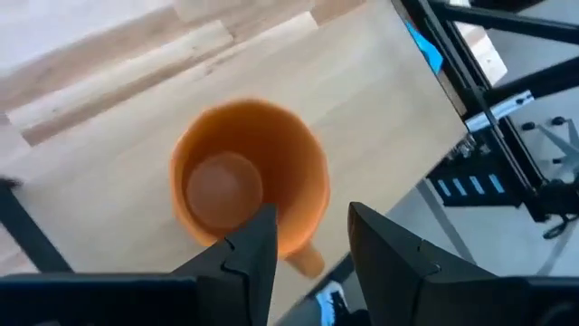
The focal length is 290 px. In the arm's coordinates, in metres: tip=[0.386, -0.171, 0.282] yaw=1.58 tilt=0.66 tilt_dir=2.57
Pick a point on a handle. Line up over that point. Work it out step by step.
Handle: at (306, 259)
Where the gripper would land: (231, 218)
Gap right in the picture ≈ 0.070 m
Gap up in the picture ≈ -0.038 m
Picture right, in the arm's axes = (cos(yaw), sin(yaw)) = (cos(1.58), sin(1.58)) = (-0.009, 1.000)
Picture up, in the arm's axes = (-sin(yaw), cos(yaw)) = (-1.000, -0.009)
Move = gap right × picture right + gap up × picture up = 0.070 × (-0.009, 1.000) + (-0.038) × (-1.000, -0.009) = (0.037, 0.070) m
Target = tip + move = (0.386, -0.171) + (0.037, 0.070) = (0.423, -0.101) m
Length of the move = √(0.037² + 0.070²) = 0.079 m
Lined up before the move (within 0.02 m)? 0.079 ≥ 0.02, so no
